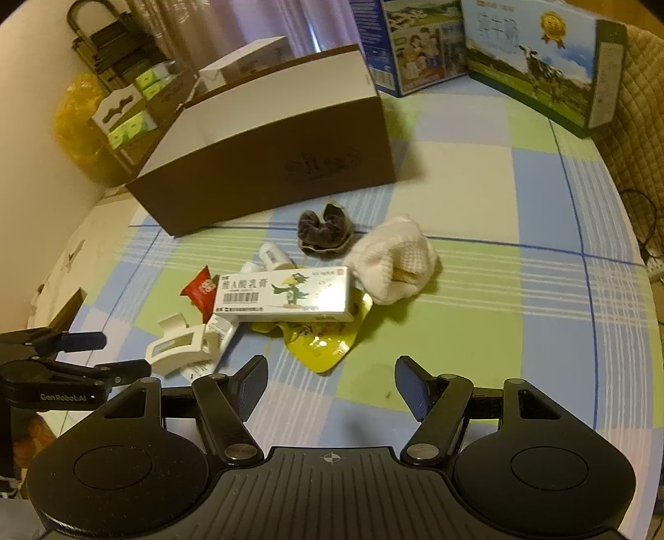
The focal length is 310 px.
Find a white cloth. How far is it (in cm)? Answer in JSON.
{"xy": [393, 261], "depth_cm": 24.5}
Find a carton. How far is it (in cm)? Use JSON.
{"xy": [554, 75], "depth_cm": 28.4}
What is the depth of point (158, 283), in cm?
38.3
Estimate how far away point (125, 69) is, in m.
1.161
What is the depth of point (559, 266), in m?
0.241
